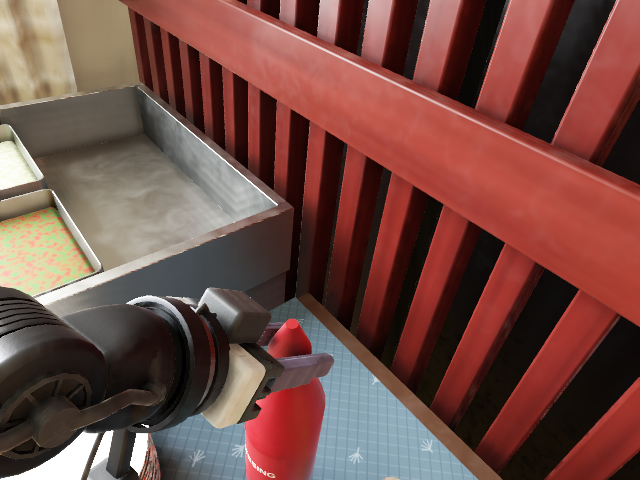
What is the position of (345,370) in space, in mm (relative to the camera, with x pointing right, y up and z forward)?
(38, -197, 690)

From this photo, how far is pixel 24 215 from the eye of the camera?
2.441 feet

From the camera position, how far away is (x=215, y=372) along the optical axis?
244 mm

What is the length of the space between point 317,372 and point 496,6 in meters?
0.670

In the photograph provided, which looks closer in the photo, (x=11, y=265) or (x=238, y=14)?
(x=11, y=265)

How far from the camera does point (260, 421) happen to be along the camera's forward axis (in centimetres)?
39.4

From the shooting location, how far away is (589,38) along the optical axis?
57.4cm

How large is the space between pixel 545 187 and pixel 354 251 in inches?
14.74

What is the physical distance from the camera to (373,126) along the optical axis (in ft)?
1.892

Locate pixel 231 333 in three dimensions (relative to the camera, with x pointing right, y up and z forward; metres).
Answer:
(-0.051, -0.054, 0.263)

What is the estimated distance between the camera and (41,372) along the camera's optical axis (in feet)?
0.521

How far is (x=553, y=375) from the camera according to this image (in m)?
0.530

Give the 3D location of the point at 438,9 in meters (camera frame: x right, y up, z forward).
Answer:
(0.124, 0.241, 0.478)

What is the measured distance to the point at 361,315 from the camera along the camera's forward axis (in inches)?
31.35

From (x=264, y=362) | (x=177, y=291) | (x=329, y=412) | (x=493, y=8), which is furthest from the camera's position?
(x=493, y=8)

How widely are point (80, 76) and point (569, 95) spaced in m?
1.235

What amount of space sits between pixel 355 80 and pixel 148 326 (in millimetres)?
449

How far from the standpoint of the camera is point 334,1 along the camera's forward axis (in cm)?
58.6

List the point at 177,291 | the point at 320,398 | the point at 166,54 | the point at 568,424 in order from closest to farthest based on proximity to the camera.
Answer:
the point at 320,398
the point at 177,291
the point at 568,424
the point at 166,54

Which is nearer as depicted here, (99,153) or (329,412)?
(329,412)

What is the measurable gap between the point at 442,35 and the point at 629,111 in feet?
0.639

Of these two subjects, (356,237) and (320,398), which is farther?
(356,237)

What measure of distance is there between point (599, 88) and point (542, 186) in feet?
0.308
